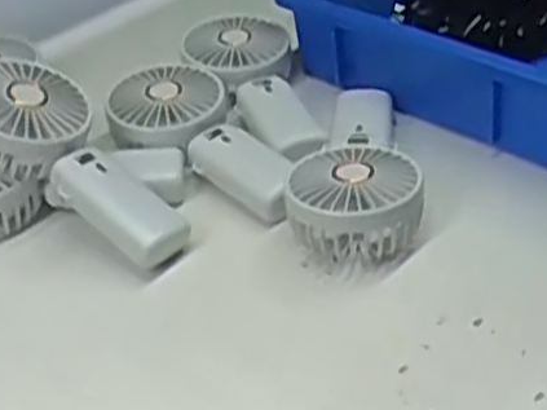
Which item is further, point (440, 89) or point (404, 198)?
point (440, 89)

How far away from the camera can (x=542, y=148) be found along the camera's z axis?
2.173ft

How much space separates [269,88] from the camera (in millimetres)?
767

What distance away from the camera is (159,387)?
552 millimetres

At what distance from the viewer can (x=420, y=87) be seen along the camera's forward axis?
2.371 feet

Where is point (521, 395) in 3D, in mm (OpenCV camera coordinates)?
(137, 105, 524)

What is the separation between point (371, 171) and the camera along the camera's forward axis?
24.11 inches

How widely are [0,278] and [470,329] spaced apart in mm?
313

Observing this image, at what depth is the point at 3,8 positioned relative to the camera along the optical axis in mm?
1174

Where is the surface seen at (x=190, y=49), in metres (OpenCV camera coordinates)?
(-0.070, -0.132, 0.816)

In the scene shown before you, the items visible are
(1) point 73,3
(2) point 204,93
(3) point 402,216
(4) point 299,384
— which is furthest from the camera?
(1) point 73,3

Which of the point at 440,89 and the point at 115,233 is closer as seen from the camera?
the point at 115,233

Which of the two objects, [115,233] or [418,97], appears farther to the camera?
[418,97]

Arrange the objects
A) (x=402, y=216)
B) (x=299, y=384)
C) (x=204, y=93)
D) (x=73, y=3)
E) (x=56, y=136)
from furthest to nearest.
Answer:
(x=73, y=3) > (x=204, y=93) > (x=56, y=136) > (x=402, y=216) > (x=299, y=384)

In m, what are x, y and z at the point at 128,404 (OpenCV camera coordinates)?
(-0.082, 0.112, 0.549)

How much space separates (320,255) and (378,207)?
1.93 inches

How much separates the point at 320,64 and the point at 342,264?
0.817 feet

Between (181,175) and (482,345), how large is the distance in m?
0.253

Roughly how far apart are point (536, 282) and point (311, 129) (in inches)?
8.53

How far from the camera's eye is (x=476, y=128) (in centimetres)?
70.5

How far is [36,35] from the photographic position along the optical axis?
118.8cm

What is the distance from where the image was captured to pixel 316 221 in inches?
23.57

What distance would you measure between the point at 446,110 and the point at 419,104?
0.032 metres
